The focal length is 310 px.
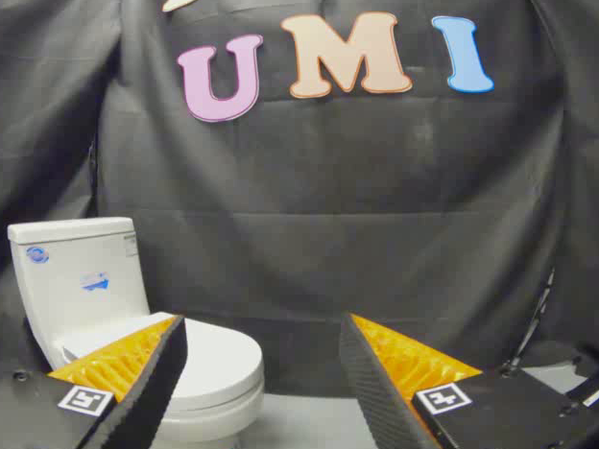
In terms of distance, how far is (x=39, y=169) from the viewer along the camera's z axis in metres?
0.720

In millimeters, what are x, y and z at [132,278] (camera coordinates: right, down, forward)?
(-463, 185, 787)

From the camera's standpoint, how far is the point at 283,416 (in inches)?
30.64

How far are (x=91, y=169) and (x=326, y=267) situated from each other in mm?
904

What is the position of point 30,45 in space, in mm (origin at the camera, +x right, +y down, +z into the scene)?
(-872, -656, 562)

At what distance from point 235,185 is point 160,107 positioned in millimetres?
415

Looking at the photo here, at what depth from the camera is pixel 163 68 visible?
0.878 m

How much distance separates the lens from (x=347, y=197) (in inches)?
33.58

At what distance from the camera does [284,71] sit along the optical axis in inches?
31.63

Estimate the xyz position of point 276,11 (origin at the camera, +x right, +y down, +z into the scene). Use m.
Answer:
(-0.053, -0.747, 0.756)

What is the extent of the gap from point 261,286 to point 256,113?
592 mm

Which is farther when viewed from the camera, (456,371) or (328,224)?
(328,224)

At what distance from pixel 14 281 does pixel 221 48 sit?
1060 millimetres

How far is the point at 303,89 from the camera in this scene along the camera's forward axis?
803mm

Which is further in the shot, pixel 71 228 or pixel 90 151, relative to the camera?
pixel 90 151

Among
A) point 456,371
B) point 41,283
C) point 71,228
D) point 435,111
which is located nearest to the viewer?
point 456,371

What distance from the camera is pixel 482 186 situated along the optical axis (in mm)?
779

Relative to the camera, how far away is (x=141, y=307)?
31.29 inches

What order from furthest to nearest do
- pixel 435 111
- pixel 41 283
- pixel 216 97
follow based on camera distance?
pixel 216 97 → pixel 435 111 → pixel 41 283

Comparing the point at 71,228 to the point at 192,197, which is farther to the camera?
the point at 192,197

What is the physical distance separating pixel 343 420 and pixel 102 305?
0.775 metres

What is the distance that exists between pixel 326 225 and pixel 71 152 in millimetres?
893

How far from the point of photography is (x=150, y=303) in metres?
1.018
